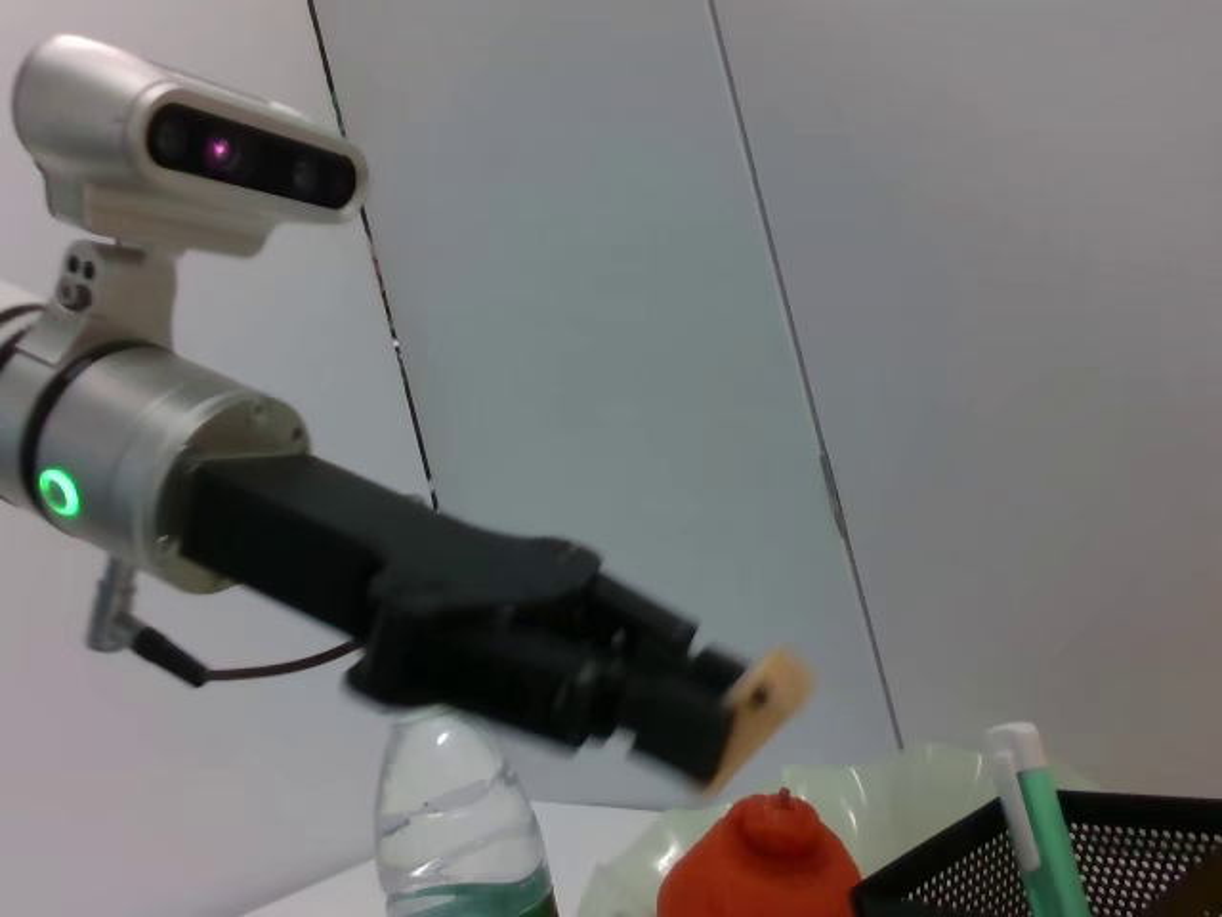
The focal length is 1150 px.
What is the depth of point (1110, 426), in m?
0.527
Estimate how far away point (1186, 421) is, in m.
0.502
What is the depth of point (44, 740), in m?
0.762
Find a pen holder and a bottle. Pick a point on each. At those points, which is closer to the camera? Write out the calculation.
Pen holder: at (1148, 851), depth ~ 29.6 cm
Bottle: at (461, 841), depth ~ 41.1 cm
Comparison: 29.6 < 41.1
Closer to the camera: pen holder
